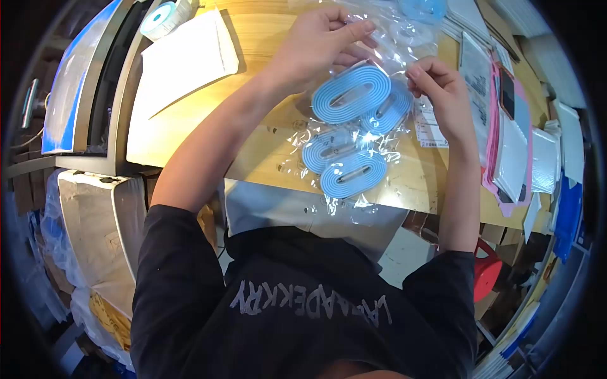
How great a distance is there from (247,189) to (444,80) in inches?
16.80

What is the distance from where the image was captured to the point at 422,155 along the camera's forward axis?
0.283 meters

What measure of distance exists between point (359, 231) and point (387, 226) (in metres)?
0.081

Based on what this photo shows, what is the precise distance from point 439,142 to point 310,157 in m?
0.241

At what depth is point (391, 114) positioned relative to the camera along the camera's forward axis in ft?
0.802

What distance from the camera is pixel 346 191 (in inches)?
11.13

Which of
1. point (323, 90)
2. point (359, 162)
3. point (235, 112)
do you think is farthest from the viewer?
point (359, 162)

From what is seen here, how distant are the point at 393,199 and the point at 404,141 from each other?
0.098m

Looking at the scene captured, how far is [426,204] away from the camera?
11.81 inches

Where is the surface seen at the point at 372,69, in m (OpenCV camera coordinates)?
(0.083, -0.146, 0.187)

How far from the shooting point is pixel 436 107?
0.176 meters

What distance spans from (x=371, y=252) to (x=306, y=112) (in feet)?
1.213

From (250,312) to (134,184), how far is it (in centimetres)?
44.2

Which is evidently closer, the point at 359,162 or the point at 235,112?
the point at 235,112

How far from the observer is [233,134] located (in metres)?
0.204

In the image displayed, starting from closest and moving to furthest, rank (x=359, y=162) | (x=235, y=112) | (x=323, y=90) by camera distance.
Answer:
(x=235, y=112) < (x=323, y=90) < (x=359, y=162)

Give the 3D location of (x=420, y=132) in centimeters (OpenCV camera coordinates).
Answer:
(20.1, -10.1, 27.6)

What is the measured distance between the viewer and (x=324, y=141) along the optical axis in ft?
0.854

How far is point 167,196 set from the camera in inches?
8.55

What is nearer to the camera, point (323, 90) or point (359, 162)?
point (323, 90)

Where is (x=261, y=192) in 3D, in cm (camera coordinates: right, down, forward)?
(-9.0, 0.3, 43.2)

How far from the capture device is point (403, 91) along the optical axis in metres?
0.239
